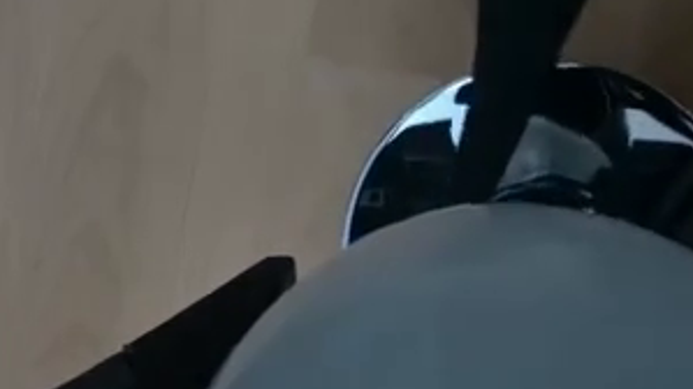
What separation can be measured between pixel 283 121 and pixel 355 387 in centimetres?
15.0

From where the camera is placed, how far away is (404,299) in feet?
0.21

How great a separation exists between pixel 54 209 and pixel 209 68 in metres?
0.07

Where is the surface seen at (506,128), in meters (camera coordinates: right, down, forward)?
(0.030, -0.012, 0.136)

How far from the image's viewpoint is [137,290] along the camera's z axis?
0.733 feet

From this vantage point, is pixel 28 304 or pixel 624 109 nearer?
pixel 624 109

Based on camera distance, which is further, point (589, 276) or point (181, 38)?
point (181, 38)

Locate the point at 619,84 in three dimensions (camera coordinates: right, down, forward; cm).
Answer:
(6.3, -2.5, 16.7)

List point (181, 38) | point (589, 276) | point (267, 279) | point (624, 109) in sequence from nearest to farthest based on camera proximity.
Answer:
1. point (589, 276)
2. point (267, 279)
3. point (624, 109)
4. point (181, 38)

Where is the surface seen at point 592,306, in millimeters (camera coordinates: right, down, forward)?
(21, 9, 63)

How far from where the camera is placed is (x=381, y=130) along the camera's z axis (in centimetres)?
19.9

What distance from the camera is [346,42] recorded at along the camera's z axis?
0.20m

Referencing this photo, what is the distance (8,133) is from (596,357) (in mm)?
211

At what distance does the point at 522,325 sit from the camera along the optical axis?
0.203 ft

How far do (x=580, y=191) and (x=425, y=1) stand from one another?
0.210 ft

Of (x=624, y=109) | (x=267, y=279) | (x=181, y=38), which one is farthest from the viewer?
(x=181, y=38)

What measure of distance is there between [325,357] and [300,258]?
0.14 m

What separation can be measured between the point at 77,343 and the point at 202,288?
4.5 cm

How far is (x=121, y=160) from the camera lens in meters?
0.22

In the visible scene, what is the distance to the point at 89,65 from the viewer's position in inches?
8.68

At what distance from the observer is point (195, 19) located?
210 millimetres

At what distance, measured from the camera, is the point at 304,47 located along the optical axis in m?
0.20

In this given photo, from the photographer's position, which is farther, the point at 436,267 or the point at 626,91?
the point at 626,91
